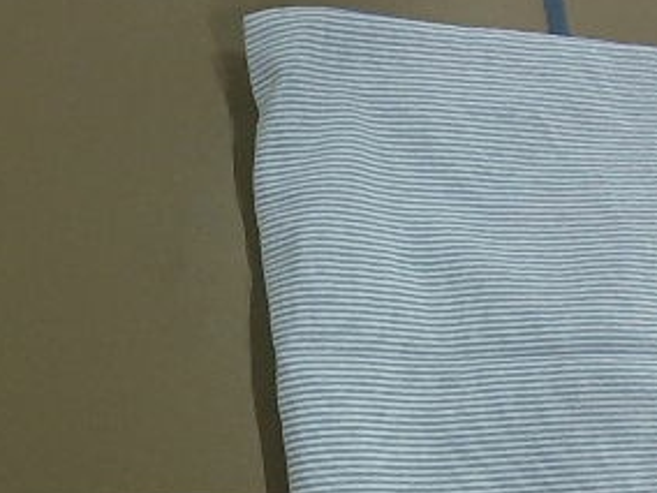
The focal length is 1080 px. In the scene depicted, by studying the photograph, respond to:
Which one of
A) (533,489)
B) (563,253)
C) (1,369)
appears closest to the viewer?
(1,369)

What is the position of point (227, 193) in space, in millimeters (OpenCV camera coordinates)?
(-37, -19, 392)

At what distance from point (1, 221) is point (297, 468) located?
131mm

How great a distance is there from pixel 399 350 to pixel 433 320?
0.063ft

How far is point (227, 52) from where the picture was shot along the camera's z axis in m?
0.41

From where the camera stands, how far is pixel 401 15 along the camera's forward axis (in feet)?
1.47

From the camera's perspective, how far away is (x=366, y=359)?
381mm

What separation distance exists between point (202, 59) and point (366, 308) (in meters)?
0.11

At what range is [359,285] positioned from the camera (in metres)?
0.39

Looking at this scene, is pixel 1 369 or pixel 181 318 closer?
pixel 1 369

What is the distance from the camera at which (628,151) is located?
0.46 metres

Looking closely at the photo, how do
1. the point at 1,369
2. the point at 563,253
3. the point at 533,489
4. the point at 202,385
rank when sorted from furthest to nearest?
1. the point at 563,253
2. the point at 533,489
3. the point at 202,385
4. the point at 1,369

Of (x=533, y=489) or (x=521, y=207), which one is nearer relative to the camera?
(x=533, y=489)

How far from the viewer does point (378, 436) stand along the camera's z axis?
1.218ft

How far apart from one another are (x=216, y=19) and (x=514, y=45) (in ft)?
0.41

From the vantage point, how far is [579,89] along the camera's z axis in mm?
462

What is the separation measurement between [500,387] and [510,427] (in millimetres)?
14

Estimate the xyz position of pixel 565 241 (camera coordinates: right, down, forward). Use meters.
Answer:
(0.090, -0.001, 0.432)

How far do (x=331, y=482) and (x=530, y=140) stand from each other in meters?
0.17

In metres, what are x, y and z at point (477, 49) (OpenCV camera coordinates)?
(0.058, -0.078, 0.449)

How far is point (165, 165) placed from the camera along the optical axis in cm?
38.7

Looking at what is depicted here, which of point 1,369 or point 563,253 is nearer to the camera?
point 1,369

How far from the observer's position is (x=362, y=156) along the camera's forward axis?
0.41 meters
